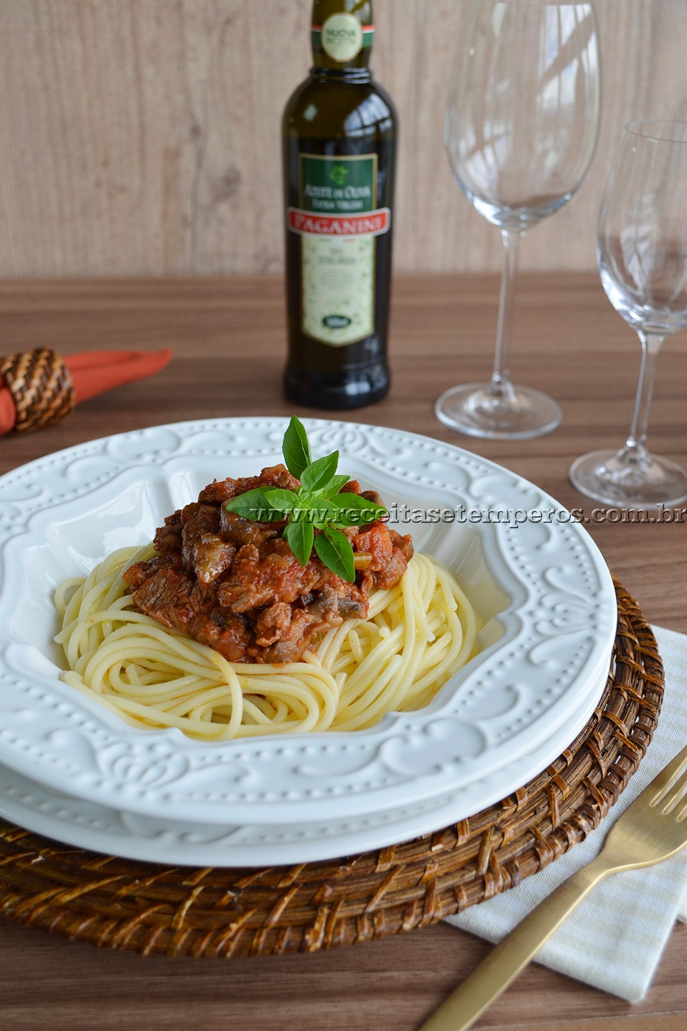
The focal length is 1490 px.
the bottle label near <338, 244>–the wine glass stem near <505, 313> distance - 11.5 cm
closer: the bottle label near <338, 244> or the cooked spaghetti near <263, 692> - The cooked spaghetti
Euclidean distance the spot at <180, 772> to the fresh basil sprig near <310, 506> - 13.8 cm
the wine glass base near <498, 411> depth value - 85.0 cm
